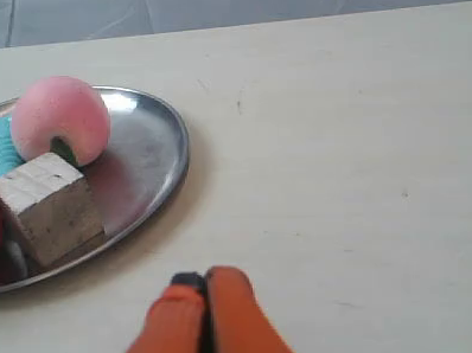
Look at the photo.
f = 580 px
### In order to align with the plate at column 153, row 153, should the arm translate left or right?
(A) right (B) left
B

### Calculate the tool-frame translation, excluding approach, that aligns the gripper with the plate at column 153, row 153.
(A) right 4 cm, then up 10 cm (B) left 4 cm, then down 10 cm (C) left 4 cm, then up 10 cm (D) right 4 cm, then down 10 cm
B

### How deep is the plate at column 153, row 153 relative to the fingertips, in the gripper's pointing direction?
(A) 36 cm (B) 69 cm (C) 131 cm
A

